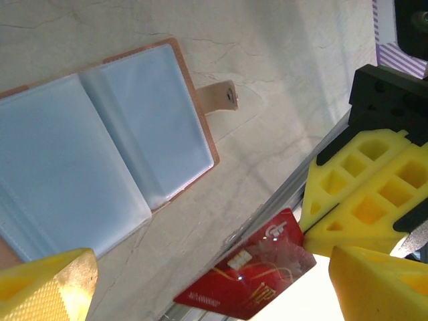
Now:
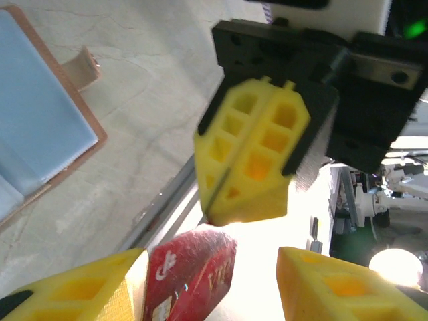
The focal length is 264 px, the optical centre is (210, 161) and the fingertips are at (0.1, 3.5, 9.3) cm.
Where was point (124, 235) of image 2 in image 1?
[214, 255]
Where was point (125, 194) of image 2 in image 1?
[222, 215]
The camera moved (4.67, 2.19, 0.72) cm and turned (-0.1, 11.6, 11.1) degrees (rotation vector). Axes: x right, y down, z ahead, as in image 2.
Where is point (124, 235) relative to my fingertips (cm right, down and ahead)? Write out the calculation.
In image 1: (214, 255)
Lens distortion: small
Without the rotation = (214, 255) rotated by (0.1, -11.6, -11.1) degrees = (179, 258)
Shift in x = 179 - 124 = 55 px
Pixels from centre = 179 - 210 = -31 px
Depth = (focal length × move right - pixels from centre × move ahead) / shift = (264 × 4.67 - (-31) × 0.72) / 55 = (1232.88 - (-22.32)) / 55 = 1255.2 / 55 = 22.8 cm
Right of the camera ≈ -7.5 cm
Down from the camera ≈ 6.5 cm
Offset = (right, down, depth) - fingertips = (-7.5, 6.5, 22.8) - (0.1, 3.5, 9.3) = (-7.6, 3.0, 13.5) cm
Would closing now pinch that exact spot? no
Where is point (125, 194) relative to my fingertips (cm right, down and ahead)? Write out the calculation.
In image 1: (222, 215)
Lens distortion: small
Without the rotation = (222, 215) rotated by (0.1, -11.6, -11.1) degrees = (179, 217)
Shift in x = 179 - 125 = 54 px
Pixels from centre = 179 - 210 = -31 px
Depth = (focal length × move right - pixels from centre × move ahead) / shift = (264 × 4.67 - (-31) × 0.72) / 54 = (1232.88 - (-22.32)) / 54 = 1255.2 / 54 = 23.2 cm
Right of the camera = (x - centre x) × depth / focal length = (125 - 210) × 23.2 / 264 = -7.5 cm
Down from the camera = (y - centre y) × depth / focal length = (194 - 161) × 23.2 / 264 = 2.9 cm
Offset = (right, down, depth) - fingertips = (-7.5, 2.9, 23.2) - (0.1, 3.5, 9.3) = (-7.6, -0.6, 13.9) cm
Would closing now pinch that exact spot? no
